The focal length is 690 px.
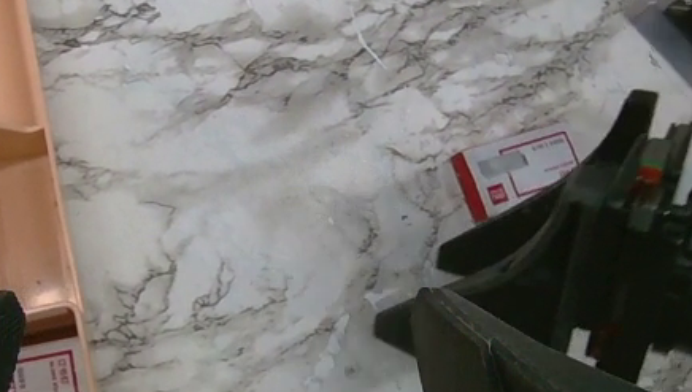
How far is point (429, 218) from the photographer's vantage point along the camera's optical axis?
369mm

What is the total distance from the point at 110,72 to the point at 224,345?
0.15 m

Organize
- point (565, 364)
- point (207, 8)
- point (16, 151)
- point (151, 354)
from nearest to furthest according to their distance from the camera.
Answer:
point (565, 364) < point (16, 151) < point (151, 354) < point (207, 8)

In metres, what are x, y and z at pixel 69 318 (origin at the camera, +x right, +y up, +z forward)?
(-0.111, -0.049, 0.262)

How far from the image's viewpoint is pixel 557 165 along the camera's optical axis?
39.9 cm

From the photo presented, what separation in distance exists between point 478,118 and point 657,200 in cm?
17.6

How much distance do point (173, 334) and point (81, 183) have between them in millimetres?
84

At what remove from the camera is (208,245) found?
0.33m

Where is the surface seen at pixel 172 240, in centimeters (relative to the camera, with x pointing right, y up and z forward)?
(-8.4, -2.1, 32.3)

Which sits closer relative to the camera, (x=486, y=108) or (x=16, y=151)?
(x=16, y=151)

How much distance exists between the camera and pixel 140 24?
0.34 m

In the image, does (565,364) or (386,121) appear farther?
(386,121)

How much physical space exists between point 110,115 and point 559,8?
0.885 ft

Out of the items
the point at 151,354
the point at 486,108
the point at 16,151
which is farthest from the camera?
the point at 486,108

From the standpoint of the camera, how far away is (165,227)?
32.4cm

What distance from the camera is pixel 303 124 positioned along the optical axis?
0.36 meters

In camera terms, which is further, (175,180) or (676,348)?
(175,180)

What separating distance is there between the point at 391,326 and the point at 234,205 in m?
0.10

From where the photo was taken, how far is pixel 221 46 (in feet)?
1.17

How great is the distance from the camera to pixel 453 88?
0.39m

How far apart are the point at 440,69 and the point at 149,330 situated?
21.2cm

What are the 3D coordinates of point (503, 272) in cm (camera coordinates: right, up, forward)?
(5.3, -2.6, 24.6)

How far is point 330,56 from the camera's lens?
0.37m
